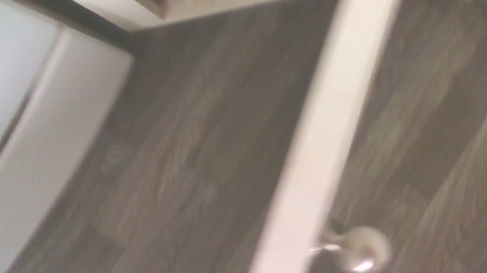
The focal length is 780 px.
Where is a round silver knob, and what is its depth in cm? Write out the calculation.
Location: (362, 253)
Endpoints: (341, 270), (366, 227)
Span in pixels = sqrt((366 - 341)**2 + (270 - 227)**2) = 50 px
Physical span ~ 2.2 cm
Depth = focal length * physical span / span in pixels = 780 * 2.2 / 50 = 34.3 cm
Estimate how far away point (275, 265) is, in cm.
30.6
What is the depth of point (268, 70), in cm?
110.4
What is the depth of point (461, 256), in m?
1.079
